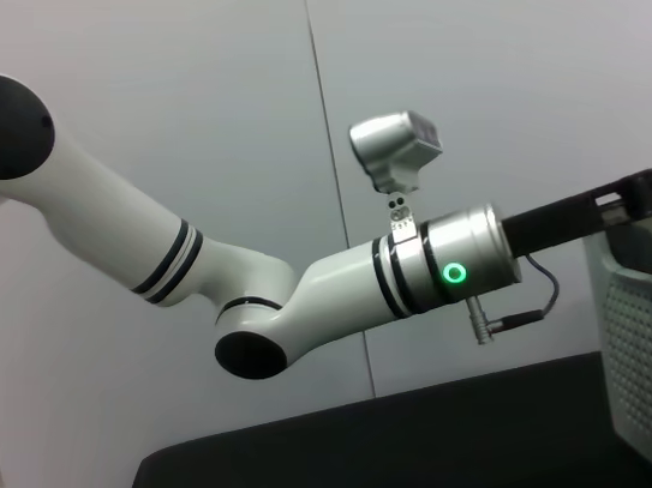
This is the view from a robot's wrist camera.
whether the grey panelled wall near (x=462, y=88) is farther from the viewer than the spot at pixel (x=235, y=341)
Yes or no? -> yes
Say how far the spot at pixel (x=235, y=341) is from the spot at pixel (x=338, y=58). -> The spot at pixel (x=235, y=341) and the spot at pixel (x=338, y=58) sit about 399 mm from each other.
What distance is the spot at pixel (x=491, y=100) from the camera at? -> The spot at pixel (x=491, y=100) lies at roughly 813 mm from the camera.
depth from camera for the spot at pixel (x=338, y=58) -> The camera sees the spot at pixel (x=338, y=58) at a depth of 784 mm.
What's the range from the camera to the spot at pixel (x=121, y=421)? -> The photo places the spot at pixel (x=121, y=421) at a depth of 795 mm.
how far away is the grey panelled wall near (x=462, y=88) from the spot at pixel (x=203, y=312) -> A string stretched from the spot at pixel (x=203, y=312) to the grey panelled wall near (x=462, y=88) would measure 379 mm.
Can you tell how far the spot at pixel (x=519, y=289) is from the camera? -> In camera coordinates, the spot at pixel (x=519, y=289) has a depth of 844 mm.
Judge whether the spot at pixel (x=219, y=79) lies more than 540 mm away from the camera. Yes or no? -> yes
